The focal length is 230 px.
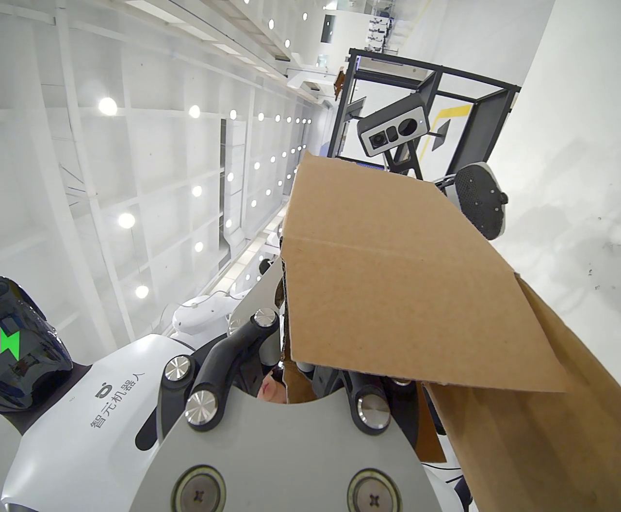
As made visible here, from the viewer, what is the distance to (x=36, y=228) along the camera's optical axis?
2010 mm

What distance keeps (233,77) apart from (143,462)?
510.6cm

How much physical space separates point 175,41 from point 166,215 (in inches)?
93.99

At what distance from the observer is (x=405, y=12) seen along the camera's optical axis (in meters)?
3.291

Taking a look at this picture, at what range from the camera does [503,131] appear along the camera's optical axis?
434 millimetres

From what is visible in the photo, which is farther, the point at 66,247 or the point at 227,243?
the point at 227,243

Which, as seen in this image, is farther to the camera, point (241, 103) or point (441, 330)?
point (241, 103)

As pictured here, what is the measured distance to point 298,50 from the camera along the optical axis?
488.5cm

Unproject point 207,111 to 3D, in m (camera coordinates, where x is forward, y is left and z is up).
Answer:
(3.766, 1.440, 2.234)

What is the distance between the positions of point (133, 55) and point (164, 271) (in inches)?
114.00

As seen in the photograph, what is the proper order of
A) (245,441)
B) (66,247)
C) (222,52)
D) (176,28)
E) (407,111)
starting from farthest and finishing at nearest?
1. (222,52)
2. (176,28)
3. (66,247)
4. (407,111)
5. (245,441)

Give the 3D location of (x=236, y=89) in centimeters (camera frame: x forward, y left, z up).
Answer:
(424.1, 108.1, 293.7)

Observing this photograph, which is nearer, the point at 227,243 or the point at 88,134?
the point at 88,134

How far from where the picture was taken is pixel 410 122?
0.220m

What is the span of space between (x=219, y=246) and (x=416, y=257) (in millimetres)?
5220

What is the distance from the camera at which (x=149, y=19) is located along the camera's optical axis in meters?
2.627

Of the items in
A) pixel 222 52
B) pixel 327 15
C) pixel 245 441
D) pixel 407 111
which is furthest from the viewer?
pixel 327 15

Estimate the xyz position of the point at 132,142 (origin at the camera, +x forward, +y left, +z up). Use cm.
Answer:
(282.4, 199.9, 130.1)

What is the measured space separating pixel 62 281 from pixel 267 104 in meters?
4.856

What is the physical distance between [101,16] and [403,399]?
385.7 cm

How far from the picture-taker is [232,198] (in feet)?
16.207

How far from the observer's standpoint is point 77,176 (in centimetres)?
235.5

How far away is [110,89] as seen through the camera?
97.82 inches
